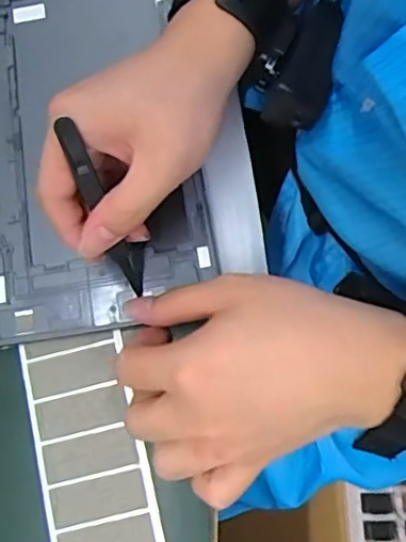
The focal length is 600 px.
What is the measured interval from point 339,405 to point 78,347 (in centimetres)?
14.1

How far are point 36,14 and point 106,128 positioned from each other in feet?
0.525

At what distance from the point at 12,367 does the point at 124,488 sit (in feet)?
0.286

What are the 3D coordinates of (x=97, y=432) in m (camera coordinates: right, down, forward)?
(-0.057, 0.085, 0.327)

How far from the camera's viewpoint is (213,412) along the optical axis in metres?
0.273

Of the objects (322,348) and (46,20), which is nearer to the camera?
(322,348)

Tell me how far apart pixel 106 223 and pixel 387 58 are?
141 millimetres

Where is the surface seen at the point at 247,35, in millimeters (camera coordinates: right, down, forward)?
(22, -116, 291)

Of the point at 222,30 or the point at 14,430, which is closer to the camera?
the point at 222,30

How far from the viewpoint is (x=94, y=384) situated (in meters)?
0.330

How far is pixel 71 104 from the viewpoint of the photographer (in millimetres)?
264

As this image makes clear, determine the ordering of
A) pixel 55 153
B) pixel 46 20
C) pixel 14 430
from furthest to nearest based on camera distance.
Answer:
pixel 46 20
pixel 14 430
pixel 55 153

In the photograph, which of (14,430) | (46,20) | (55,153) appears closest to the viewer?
(55,153)

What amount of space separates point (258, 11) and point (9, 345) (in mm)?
220

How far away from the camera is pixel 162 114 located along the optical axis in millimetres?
274

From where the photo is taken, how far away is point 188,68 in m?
0.282

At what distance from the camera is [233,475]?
295mm

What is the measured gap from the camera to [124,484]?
32.2cm

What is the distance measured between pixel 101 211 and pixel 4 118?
0.123 m

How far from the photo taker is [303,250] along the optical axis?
0.430m

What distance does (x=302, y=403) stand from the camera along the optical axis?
0.274 m

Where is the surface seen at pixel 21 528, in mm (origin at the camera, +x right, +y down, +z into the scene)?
(-95, 133, 322)
